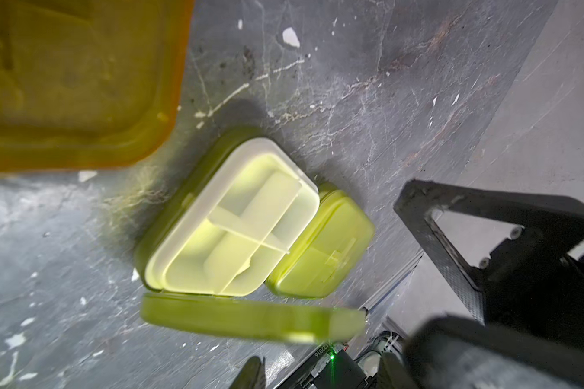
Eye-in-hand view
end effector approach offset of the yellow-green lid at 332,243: 9 centimetres.
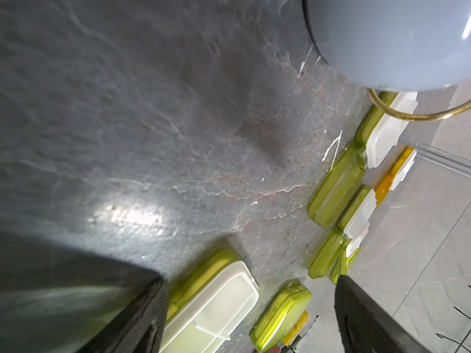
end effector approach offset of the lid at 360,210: 16 centimetres.
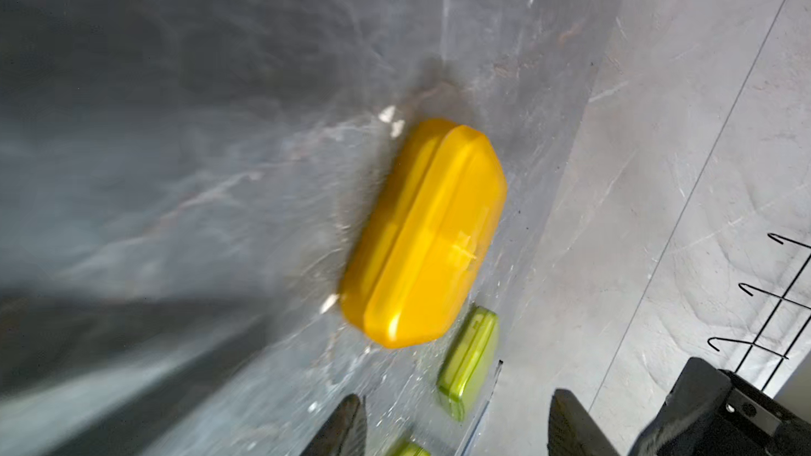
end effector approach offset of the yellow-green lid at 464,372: 13 centimetres.
